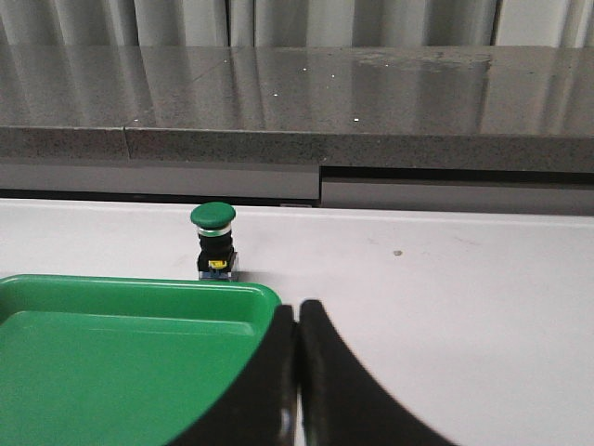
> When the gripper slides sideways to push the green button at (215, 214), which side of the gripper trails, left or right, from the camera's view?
right
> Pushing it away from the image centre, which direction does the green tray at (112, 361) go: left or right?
left
